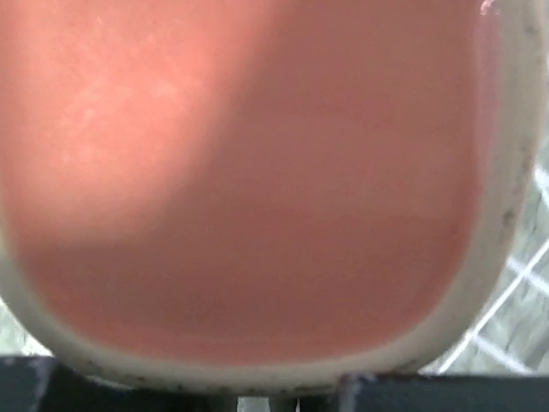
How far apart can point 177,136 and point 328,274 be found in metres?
0.02

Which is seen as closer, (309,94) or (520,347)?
(309,94)

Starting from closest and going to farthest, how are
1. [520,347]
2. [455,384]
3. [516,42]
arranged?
1. [455,384]
2. [516,42]
3. [520,347]

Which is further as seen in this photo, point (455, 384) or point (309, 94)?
point (309, 94)

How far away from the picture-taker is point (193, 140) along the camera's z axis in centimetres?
5.9

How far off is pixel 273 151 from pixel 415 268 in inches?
0.83

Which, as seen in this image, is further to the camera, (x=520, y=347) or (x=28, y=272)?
(x=520, y=347)

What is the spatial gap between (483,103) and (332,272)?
2.5 cm

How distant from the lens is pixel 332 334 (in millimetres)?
60

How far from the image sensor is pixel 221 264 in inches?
2.38

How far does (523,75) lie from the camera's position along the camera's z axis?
0.06 meters

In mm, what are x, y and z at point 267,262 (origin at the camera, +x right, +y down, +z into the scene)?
(-1, 6, 60)

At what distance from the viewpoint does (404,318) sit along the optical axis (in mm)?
60

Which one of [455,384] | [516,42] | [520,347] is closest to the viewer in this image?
[455,384]

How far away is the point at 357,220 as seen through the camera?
0.06m

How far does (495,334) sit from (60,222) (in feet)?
0.66

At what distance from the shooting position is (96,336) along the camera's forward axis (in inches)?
2.40

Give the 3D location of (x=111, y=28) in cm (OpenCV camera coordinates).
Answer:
(-1.8, -2.0, 5.8)

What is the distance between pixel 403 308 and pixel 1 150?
0.162 ft

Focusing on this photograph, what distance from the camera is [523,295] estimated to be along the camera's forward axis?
0.21 metres

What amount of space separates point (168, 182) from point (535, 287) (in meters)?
0.19

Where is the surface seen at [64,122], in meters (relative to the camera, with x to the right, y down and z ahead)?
(-0.024, -0.009, 0.059)

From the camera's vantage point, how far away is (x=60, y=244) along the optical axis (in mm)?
61
